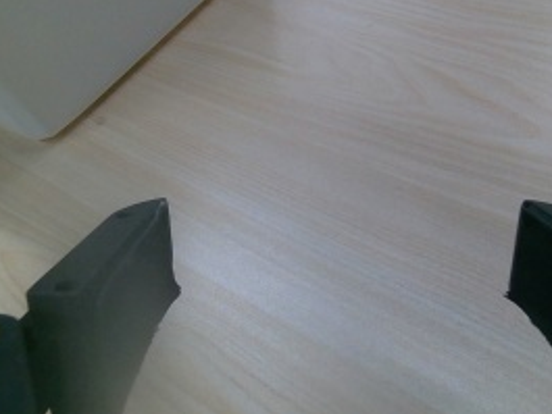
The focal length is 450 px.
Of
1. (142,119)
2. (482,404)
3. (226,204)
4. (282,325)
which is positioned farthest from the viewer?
(142,119)

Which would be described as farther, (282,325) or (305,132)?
(305,132)

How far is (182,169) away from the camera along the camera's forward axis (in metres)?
0.231

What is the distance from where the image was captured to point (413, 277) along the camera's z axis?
18.1 cm

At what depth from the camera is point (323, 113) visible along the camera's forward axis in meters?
0.234

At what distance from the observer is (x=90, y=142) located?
0.250 metres

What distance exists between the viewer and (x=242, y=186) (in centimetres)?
21.9

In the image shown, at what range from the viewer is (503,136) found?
20.8 cm

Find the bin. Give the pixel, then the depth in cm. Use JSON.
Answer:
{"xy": [51, 40], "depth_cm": 22.3}

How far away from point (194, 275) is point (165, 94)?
115mm

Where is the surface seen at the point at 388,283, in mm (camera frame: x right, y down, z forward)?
(46, 31, 182)

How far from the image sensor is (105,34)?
0.244 m

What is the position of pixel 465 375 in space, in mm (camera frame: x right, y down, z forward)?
(68, 61, 160)

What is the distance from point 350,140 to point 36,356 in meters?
0.178

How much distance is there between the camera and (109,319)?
7.2cm

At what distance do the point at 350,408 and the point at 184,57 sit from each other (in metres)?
0.215

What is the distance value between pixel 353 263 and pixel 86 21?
180 millimetres

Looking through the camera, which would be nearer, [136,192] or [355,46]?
[136,192]
